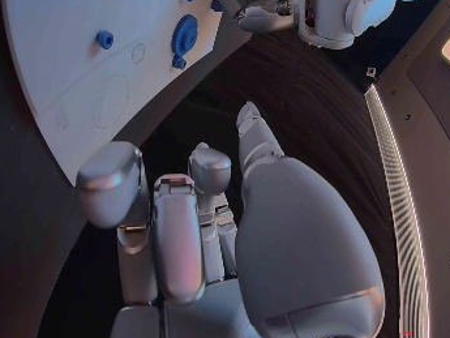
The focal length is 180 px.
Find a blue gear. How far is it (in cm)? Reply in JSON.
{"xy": [185, 34], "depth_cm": 24.0}
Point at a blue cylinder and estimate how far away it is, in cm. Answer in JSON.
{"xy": [108, 37], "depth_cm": 10.6}
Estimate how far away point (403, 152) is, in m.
1.514
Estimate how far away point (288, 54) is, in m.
1.581
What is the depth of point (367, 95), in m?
2.543
